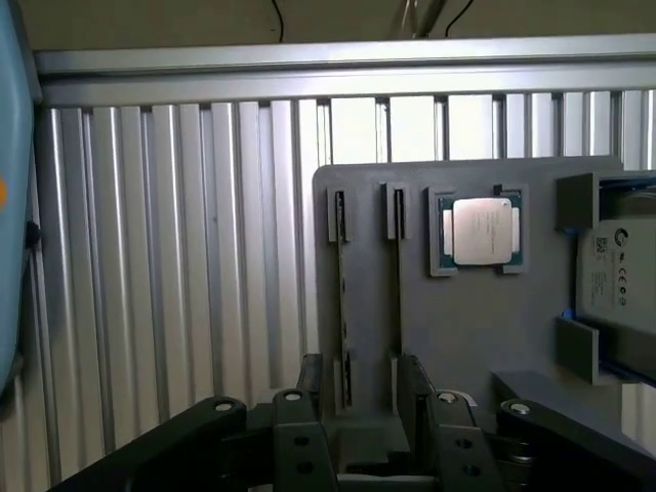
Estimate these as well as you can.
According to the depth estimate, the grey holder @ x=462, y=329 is 0.271 m from the camera.
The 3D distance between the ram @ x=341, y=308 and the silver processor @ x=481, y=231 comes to 0.101 m.
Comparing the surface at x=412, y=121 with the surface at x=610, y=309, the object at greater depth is the surface at x=412, y=121.
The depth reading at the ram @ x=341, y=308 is 0.266 m.
